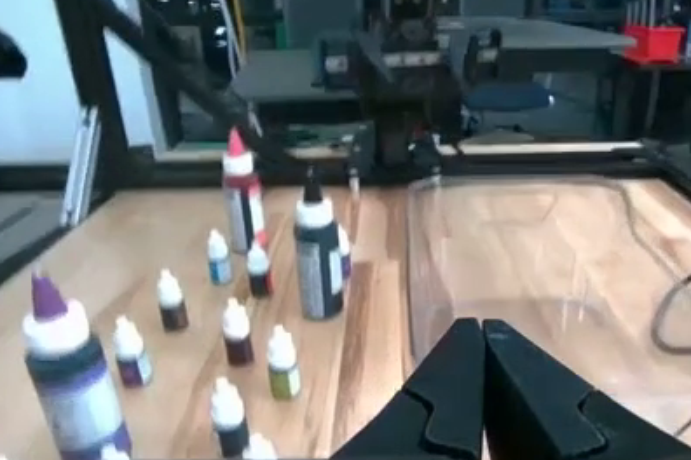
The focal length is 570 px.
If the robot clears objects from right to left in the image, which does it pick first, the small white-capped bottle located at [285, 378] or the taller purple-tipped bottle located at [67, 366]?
the small white-capped bottle
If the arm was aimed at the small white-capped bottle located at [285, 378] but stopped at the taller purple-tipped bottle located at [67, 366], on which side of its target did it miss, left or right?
left
